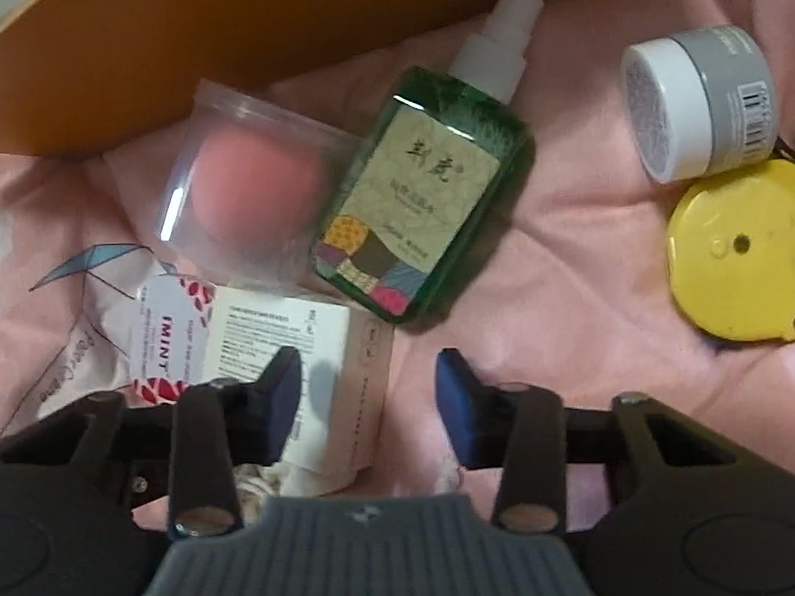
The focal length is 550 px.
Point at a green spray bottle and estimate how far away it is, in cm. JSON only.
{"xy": [422, 184], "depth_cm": 16.3}
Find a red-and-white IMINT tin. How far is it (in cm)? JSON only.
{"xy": [172, 346], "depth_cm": 22.6}
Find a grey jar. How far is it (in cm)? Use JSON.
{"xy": [703, 103], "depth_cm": 11.4}
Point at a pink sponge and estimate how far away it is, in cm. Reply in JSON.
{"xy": [245, 191], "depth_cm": 17.4}
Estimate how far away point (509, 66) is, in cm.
15.9
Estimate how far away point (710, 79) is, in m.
0.112
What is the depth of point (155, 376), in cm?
22.8
